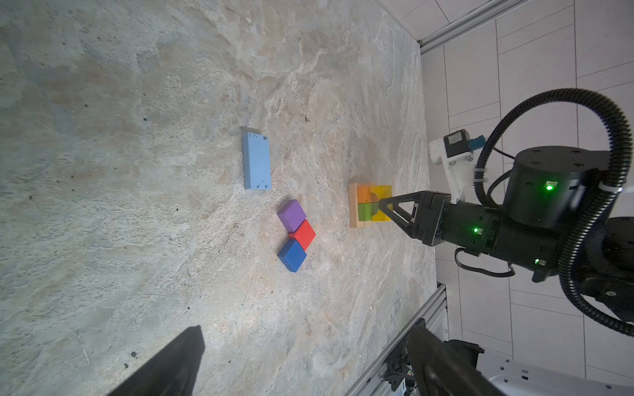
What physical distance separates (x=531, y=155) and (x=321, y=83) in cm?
28.5

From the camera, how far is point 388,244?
1.651 feet

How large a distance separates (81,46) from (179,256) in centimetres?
17.6

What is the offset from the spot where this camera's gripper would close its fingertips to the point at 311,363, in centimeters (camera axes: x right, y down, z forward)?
(1.0, 16.2, 23.7)

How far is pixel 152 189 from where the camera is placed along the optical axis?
202 mm

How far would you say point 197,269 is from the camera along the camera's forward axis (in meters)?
0.226

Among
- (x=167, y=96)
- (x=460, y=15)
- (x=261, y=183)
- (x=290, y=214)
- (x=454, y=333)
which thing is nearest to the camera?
(x=167, y=96)

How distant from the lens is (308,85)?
13.51 inches

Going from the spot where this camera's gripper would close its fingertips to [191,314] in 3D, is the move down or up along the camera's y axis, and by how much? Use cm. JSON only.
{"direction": "down", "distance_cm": 4.6}

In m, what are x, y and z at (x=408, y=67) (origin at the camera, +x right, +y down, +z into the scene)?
(0.285, -0.371, 0.611)

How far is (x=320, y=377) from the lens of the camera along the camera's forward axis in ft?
1.127

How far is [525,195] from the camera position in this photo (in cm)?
21.5

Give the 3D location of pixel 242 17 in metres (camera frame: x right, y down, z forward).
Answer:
(-0.077, -0.220, 0.269)

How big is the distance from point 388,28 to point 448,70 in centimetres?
28.3

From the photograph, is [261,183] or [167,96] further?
[261,183]

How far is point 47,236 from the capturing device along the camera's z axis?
0.519 ft

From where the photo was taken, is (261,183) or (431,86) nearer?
(261,183)

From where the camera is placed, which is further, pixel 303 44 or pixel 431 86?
pixel 431 86

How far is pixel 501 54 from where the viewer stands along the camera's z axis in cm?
60.2

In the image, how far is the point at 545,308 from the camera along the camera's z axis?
1.947 feet

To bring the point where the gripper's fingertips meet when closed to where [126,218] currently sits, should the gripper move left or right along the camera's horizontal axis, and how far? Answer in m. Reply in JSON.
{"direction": "left", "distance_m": 0.152}

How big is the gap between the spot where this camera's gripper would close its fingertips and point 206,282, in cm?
17.3

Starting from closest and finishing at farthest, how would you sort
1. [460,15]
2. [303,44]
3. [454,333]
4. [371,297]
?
[303,44] < [371,297] < [460,15] < [454,333]

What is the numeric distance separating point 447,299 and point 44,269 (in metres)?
0.935

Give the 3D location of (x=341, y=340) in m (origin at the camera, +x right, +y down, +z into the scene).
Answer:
(0.063, 0.208, 0.380)

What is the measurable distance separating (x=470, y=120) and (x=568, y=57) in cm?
20.6

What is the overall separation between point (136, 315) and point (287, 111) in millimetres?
275
